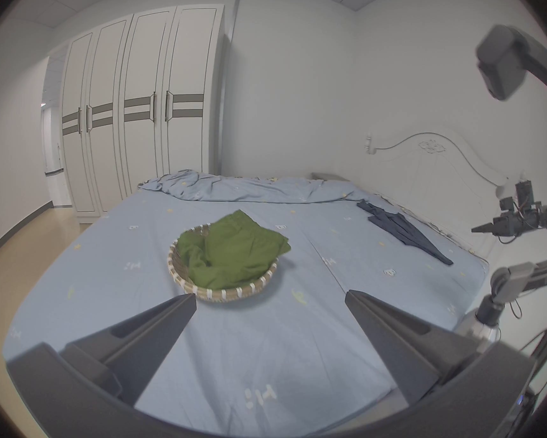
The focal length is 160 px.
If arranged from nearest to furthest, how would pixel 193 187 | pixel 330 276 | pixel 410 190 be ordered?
pixel 330 276 → pixel 193 187 → pixel 410 190

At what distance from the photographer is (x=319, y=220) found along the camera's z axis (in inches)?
31.35

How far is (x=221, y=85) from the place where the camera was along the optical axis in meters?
1.34

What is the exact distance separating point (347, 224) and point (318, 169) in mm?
1463

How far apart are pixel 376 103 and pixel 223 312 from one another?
2058 mm

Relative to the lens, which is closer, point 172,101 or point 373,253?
point 373,253

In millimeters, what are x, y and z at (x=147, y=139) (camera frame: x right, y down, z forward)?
(-1029, -645, 1036)

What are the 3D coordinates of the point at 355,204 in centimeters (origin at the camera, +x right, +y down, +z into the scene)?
(59.7, -10.6, 111.4)

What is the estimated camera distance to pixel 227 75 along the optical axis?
133.1 centimetres

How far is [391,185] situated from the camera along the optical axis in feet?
4.17

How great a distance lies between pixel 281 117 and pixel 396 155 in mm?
1260

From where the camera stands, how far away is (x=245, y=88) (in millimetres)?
1442

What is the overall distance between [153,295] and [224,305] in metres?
0.17

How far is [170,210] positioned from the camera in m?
0.70

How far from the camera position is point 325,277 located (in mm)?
453

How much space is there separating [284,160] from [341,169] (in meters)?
0.78

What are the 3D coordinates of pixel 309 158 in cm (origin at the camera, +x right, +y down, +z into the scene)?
(45.5, -76.5, 196.7)

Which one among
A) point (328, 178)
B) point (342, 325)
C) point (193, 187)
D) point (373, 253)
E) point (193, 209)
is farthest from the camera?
point (328, 178)

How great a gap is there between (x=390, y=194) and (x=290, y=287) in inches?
55.23

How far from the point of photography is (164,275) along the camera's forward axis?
0.37 m

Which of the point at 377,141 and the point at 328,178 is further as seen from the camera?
the point at 328,178

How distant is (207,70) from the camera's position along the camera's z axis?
3.000 feet

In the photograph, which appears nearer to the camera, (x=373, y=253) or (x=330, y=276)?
(x=330, y=276)
